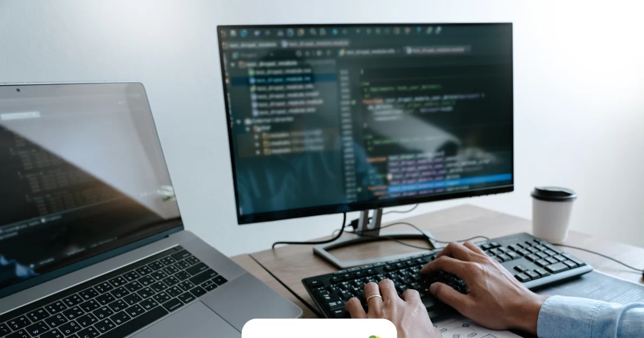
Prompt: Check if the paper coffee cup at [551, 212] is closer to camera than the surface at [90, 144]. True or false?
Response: False

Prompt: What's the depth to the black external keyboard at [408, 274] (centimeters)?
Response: Estimated at 76 cm.

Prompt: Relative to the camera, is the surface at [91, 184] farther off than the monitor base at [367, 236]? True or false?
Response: False

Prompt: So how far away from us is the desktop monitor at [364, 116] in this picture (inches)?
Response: About 34 in.

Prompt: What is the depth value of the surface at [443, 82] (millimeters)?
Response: The surface at [443, 82] sits about 888 mm away.

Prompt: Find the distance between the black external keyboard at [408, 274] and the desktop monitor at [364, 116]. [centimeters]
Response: Close to 26 cm.

